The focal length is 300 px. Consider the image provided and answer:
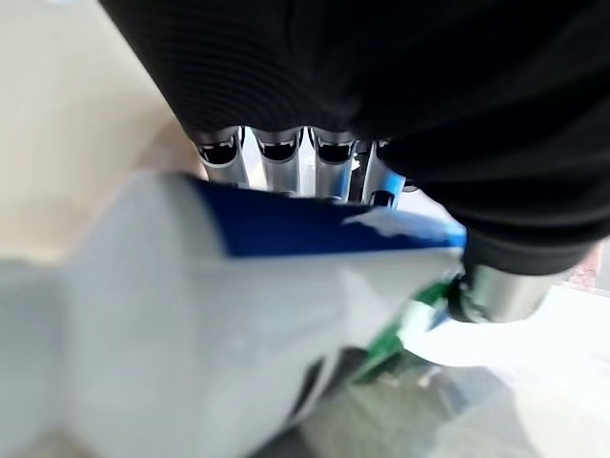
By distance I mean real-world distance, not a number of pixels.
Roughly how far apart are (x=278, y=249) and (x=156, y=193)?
0.037 meters

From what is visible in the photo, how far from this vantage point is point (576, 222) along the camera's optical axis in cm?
7.0

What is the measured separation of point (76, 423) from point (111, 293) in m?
0.029

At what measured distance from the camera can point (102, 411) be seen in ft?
0.223

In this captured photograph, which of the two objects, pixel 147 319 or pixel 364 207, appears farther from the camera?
pixel 364 207

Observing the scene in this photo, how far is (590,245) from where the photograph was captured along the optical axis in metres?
0.073

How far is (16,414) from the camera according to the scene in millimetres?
61

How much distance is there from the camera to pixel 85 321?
0.230 ft

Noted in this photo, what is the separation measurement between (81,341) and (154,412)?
0.024 metres

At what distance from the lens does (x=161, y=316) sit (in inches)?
2.79

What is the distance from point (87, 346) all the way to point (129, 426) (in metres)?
0.021

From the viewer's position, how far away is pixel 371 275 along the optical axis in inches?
3.39

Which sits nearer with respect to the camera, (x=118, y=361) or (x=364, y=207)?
(x=118, y=361)

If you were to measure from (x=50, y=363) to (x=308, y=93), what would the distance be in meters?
0.089

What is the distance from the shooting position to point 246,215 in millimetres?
80

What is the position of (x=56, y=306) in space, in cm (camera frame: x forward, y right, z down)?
(7.2, -6.2, 1.4)

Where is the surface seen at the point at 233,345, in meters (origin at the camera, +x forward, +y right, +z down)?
(0.074, -0.019, 0.024)

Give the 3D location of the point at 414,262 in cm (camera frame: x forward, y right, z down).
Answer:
(9.4, 3.3, 0.5)

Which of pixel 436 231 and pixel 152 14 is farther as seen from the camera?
pixel 436 231

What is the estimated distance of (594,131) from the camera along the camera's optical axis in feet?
0.165

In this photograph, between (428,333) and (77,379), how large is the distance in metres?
0.109
